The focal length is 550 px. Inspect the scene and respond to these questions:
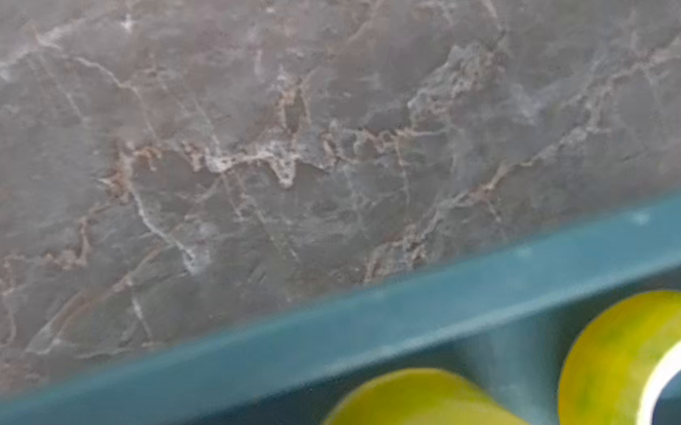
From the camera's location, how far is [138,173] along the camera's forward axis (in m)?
0.110

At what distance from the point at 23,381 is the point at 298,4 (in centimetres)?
9.1

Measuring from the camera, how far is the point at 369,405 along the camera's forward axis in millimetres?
94

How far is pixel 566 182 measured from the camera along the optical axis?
0.397 ft

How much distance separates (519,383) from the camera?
115mm

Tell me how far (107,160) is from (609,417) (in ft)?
0.357

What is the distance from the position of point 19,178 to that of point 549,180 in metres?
0.110

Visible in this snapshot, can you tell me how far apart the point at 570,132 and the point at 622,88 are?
1.5 centimetres

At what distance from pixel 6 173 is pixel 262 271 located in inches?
2.12

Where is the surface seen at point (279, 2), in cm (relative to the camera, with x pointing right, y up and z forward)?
(-1.3, 4.1, 11.4)

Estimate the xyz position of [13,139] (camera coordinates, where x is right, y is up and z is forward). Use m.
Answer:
(-0.065, 0.013, 0.108)

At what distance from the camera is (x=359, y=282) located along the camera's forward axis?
0.115 m

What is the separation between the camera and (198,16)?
11.2cm

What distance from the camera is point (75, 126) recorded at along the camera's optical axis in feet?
0.358

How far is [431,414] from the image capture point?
3.60 inches

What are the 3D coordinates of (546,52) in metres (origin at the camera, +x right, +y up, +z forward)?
(0.045, 0.032, 0.121)

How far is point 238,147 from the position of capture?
0.113 metres

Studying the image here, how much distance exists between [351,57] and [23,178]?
7.0 cm
